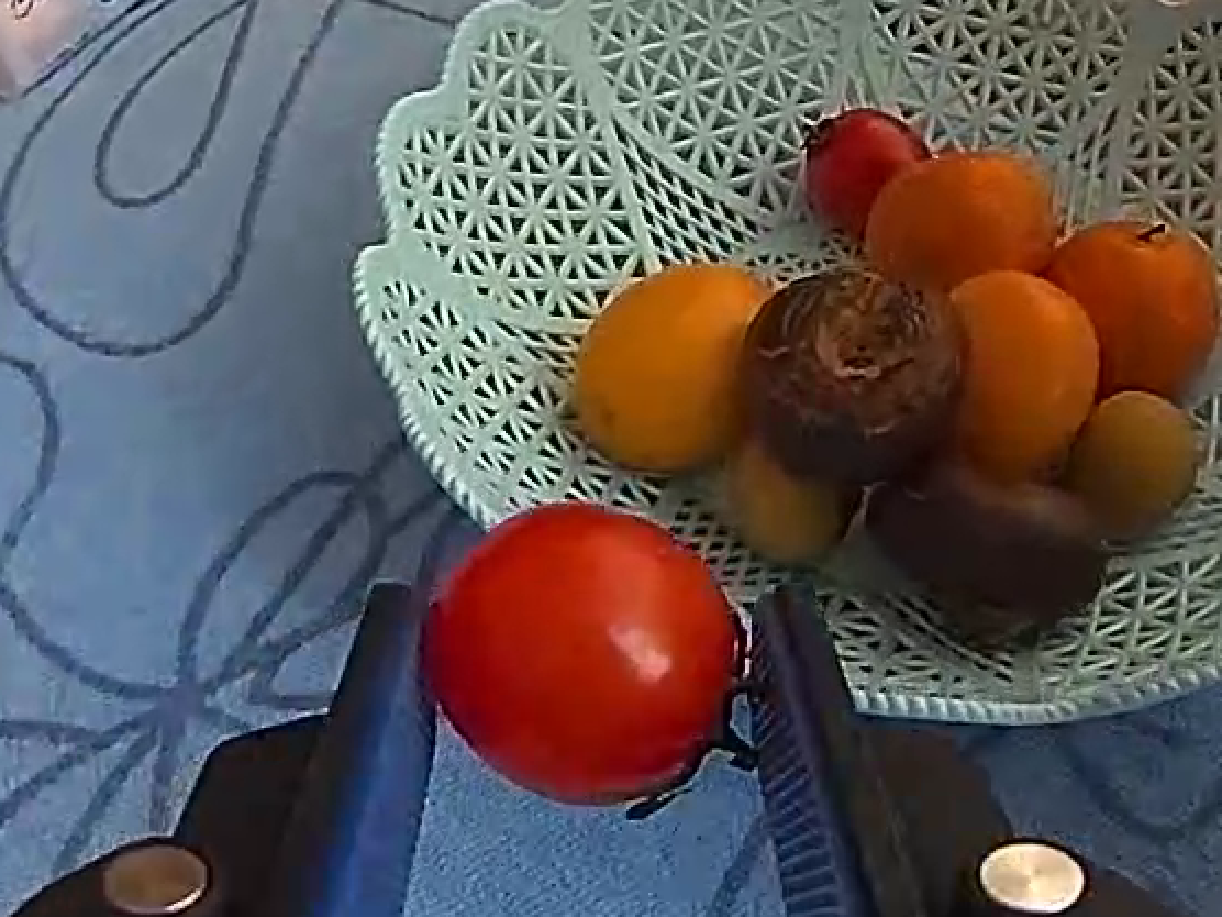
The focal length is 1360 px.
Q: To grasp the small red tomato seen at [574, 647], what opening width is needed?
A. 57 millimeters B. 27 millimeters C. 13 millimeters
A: B. 27 millimeters
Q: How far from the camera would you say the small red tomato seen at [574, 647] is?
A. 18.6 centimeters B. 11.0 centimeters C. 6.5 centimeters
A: B. 11.0 centimeters
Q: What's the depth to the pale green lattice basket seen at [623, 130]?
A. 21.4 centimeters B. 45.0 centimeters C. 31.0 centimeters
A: C. 31.0 centimeters
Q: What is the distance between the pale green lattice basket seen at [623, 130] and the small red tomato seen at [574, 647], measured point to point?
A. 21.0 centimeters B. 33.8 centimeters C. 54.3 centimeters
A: A. 21.0 centimeters
